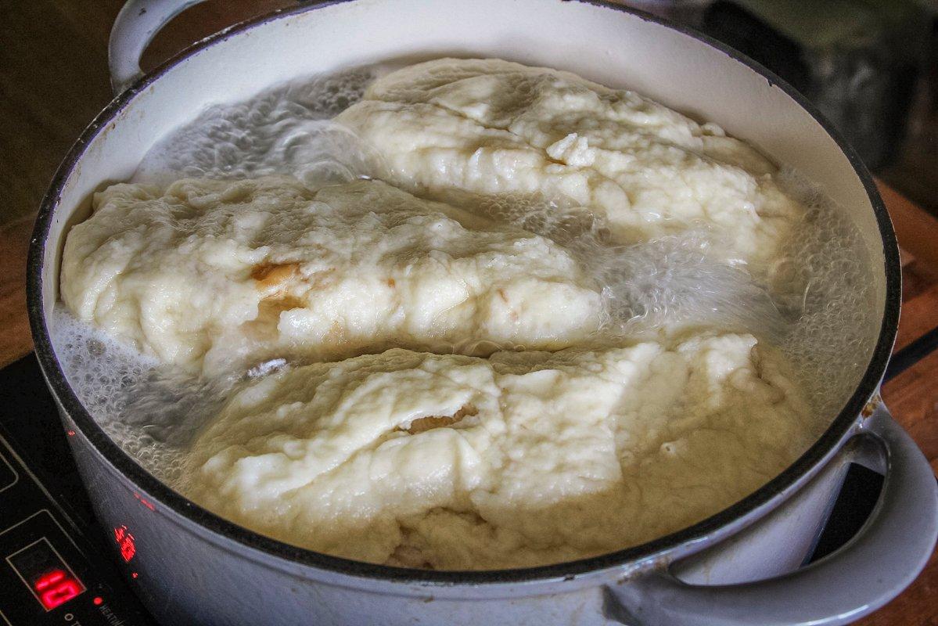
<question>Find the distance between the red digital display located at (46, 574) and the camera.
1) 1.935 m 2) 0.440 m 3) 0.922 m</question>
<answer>2)</answer>
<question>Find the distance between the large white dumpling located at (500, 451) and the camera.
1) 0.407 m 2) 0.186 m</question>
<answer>1)</answer>
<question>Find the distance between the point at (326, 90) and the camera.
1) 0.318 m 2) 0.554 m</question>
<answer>2)</answer>
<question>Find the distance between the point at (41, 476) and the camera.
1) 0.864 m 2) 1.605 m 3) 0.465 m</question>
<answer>3)</answer>
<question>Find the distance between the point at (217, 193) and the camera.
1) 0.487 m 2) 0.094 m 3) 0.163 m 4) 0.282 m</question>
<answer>1)</answer>
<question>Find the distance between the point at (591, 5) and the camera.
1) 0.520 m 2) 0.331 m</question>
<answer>1)</answer>
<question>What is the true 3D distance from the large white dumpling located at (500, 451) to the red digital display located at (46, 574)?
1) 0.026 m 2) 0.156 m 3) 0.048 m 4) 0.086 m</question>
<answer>2)</answer>
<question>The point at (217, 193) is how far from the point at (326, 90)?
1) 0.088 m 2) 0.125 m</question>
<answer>1)</answer>
